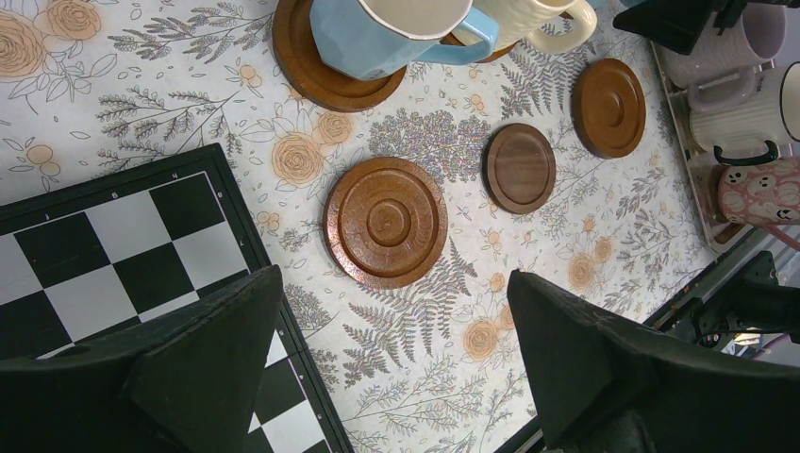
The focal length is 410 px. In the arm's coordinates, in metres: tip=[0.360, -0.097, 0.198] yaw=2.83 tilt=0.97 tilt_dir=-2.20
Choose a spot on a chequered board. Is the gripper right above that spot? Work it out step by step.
Chequered board: at (115, 255)
Spot straight below the gripper: (299, 259)
Gap right in the image ≈ -0.117 m
Gap up in the image ≈ 0.005 m
Image right, in the arm's axes = (cos(yaw), sin(yaw)) = (cos(2.83), sin(2.83)) = (-0.952, 0.307)
Image up, in the arm's axes = (-sin(yaw), cos(yaw)) = (-0.307, -0.952)
Move = gap right × image right + gap up × image up = -0.117 × (-0.952, 0.307) + 0.005 × (-0.307, -0.952) = (0.110, -0.041) m
Goal = tip + move = (0.360, -0.097) + (0.110, -0.041) = (0.470, -0.138) m
Distance to move = √(0.110² + (-0.041)²) = 0.117 m
Lined up (within 0.02 m)? 0.117 ≥ 0.02, so no
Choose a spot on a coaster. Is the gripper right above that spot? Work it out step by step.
Coaster: at (384, 208)
Spot straight below the gripper: (299, 259)
Gap right in the image ≈ 0.068 m
Gap up in the image ≈ 0.042 m
Image right, in the arm's axes = (cos(yaw), sin(yaw)) = (cos(2.83), sin(2.83)) = (-0.952, 0.307)
Image up, in the arm's axes = (-sin(yaw), cos(yaw)) = (-0.307, -0.952)
Move = gap right × image right + gap up × image up = 0.068 × (-0.952, 0.307) + 0.042 × (-0.307, -0.952) = (-0.078, -0.019) m
Goal = tip + move = (0.360, -0.097) + (-0.078, -0.019) = (0.282, -0.116) m
Distance to move = √((-0.078)² + (-0.019)²) = 0.080 m
Lined up (within 0.02 m)? 0.080 ≥ 0.02, so no
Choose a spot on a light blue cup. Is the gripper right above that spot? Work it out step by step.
Light blue cup: at (375, 35)
Spot straight below the gripper: (299, 259)
Gap right in the image ≈ 0.020 m
Gap up in the image ≈ 0.130 m
Image right, in the arm's axes = (cos(yaw), sin(yaw)) = (cos(2.83), sin(2.83)) = (-0.952, 0.307)
Image up, in the arm's axes = (-sin(yaw), cos(yaw)) = (-0.307, -0.952)
Move = gap right × image right + gap up × image up = 0.020 × (-0.952, 0.307) + 0.130 × (-0.307, -0.952) = (-0.059, -0.118) m
Goal = tip + move = (0.360, -0.097) + (-0.059, -0.118) = (0.301, -0.215) m
Distance to move = √((-0.059)² + (-0.118)²) = 0.132 m
Lined up (within 0.02 m)? 0.132 ≥ 0.02, so no
